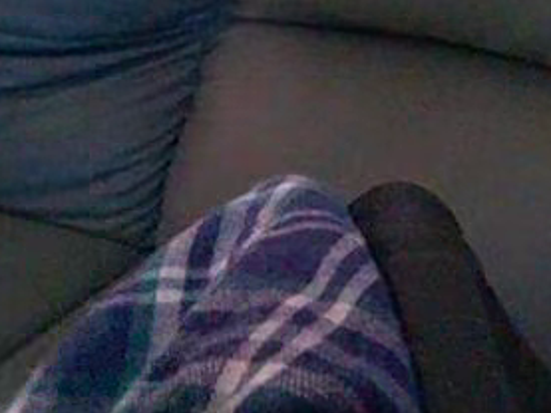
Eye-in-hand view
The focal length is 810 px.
Q1. Give the 3D distance separating point [532, 203] and point [112, 227].
[A] 7.9 inches [B] 4.1 inches [C] 15.1 inches
A1. [C]

Q2. Distance of point [102, 64] from the lens?
[A] 15.7 inches [B] 30.2 inches
A2. [B]

Q3. is point [299, 396] further away than 2 inches from cam
[A] No [B] Yes
A3. [B]

